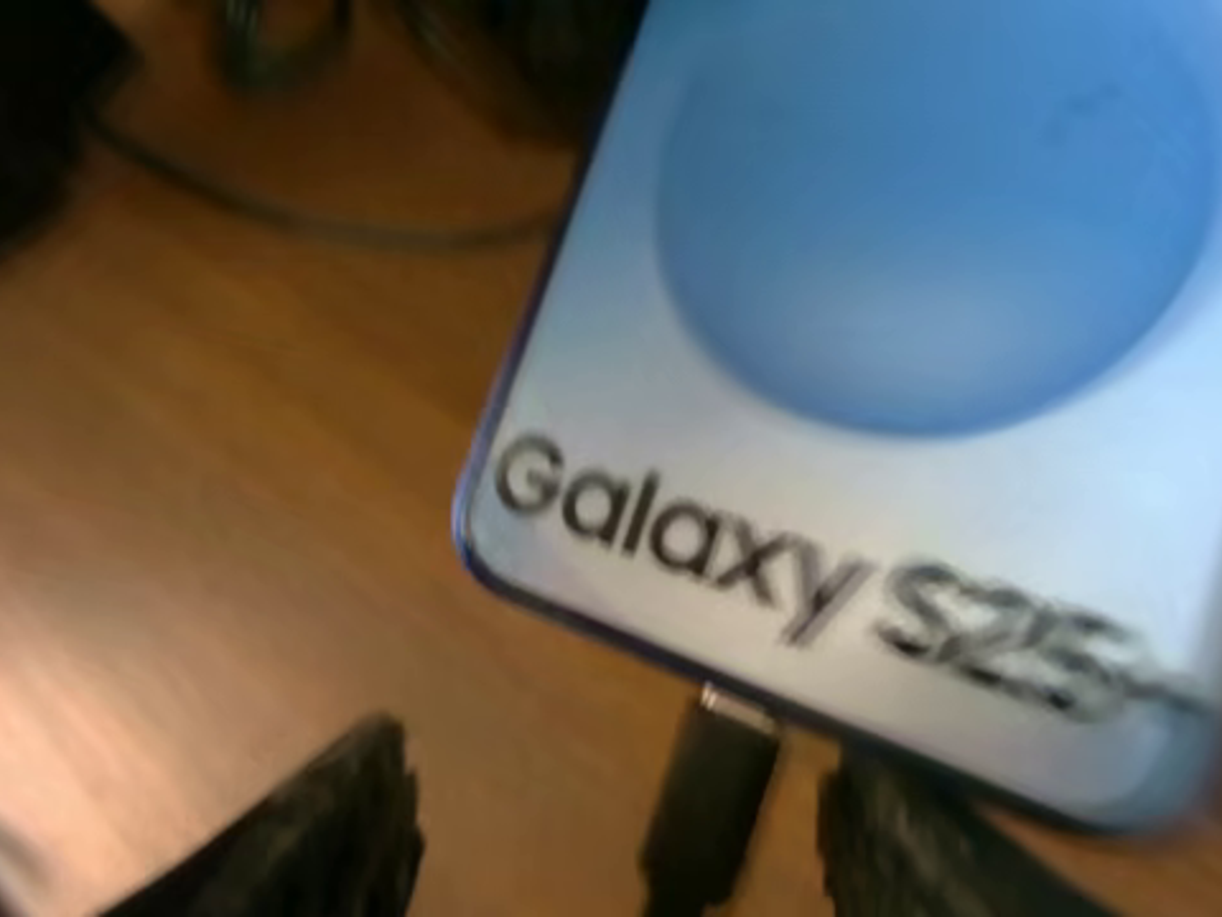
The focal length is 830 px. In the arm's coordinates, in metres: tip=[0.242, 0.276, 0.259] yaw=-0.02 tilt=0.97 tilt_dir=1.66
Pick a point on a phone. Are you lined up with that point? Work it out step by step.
Phone: pixel (915, 408)
Where the gripper would land if lowered vertically: (732, 889)
Offset right in the picture ≈ 0.032 m
Offset up in the picture ≈ 0.026 m
Picture right, in the arm's axes = (cos(yaw), sin(yaw)) = (cos(-0.02), sin(-0.02)) = (1.000, -0.020)
Picture up, in the arm's axes = (-sin(yaw), cos(yaw)) = (0.020, 1.000)
Move = offset right × picture right + offset up × picture up = 0.032 × (1.000, -0.020) + 0.026 × (0.020, 1.000) = (0.033, 0.025) m
New position = tip + move = (0.242, 0.276) + (0.033, 0.025) = (0.275, 0.301) m
Distance to move = √(0.033² + 0.025²) = 0.041 m
Lined up (within 0.02 m)? 0.041 ≥ 0.02, so no
